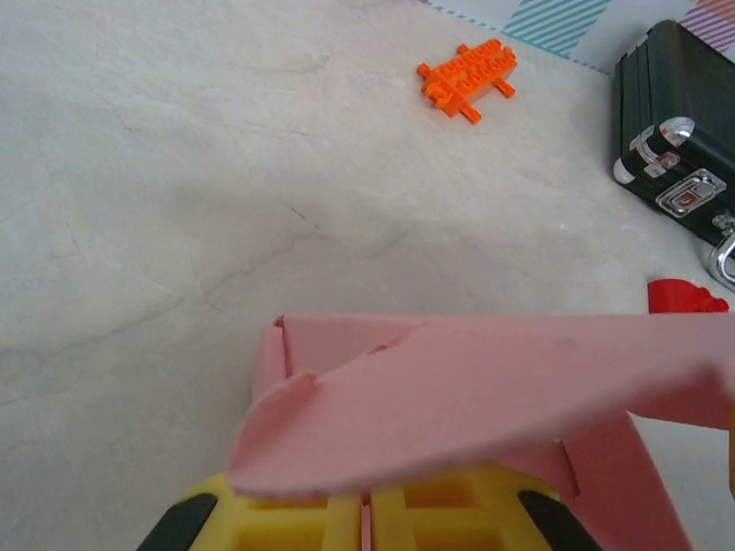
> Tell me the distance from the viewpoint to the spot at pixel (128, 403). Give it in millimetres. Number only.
163
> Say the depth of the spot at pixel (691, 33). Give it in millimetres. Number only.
429
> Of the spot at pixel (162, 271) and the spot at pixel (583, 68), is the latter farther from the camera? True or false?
true
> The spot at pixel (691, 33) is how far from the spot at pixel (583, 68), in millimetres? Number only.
94
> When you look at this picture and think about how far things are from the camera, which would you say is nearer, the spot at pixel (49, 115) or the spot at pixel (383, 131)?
spot at pixel (49, 115)
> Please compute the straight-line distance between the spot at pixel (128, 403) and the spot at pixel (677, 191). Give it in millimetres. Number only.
396
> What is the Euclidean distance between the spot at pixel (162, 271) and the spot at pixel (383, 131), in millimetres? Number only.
168
